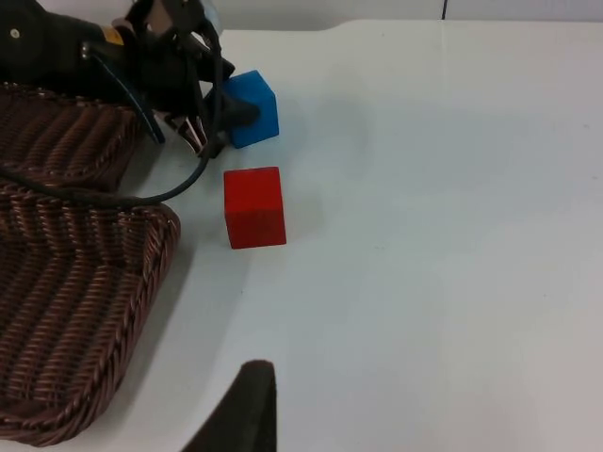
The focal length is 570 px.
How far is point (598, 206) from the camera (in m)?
0.509
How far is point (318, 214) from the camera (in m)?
0.519
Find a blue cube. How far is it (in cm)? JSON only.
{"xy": [248, 87], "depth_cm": 56.3}
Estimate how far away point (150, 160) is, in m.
0.577
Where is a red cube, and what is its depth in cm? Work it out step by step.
Position in the image: (254, 214)
Edge pixels: (250, 170), (257, 245)
Size in the image = √((257 - 250)² + (245 - 170)²) = 75 px
Actual size ≈ 6.5 cm
Depth = focal length · actual size / size in the image = 570 · 6.5 / 75 = 49.4 cm
